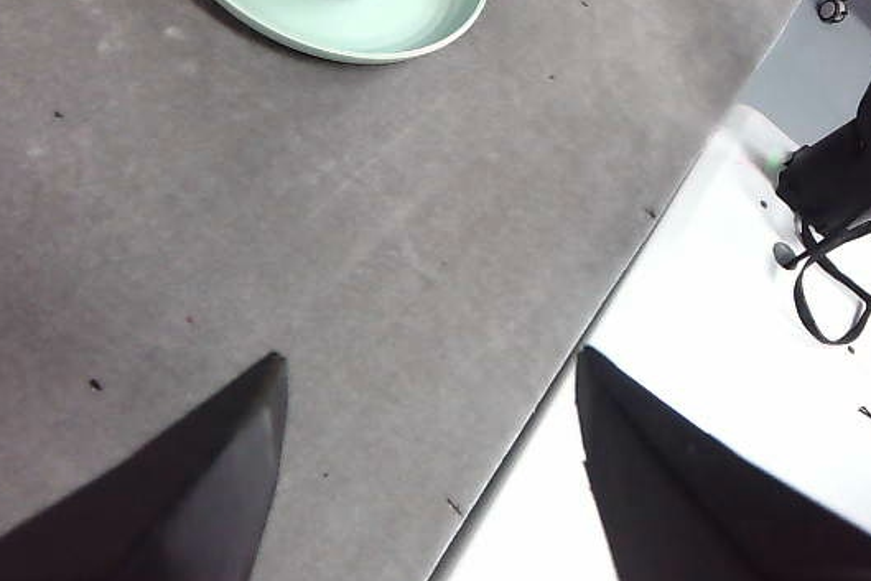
the green plate at column 400, row 18 L/R of the gripper	left
forward gap from fingertips along the gripper's axis to the green plate at column 400, row 18 (millimeters)	349
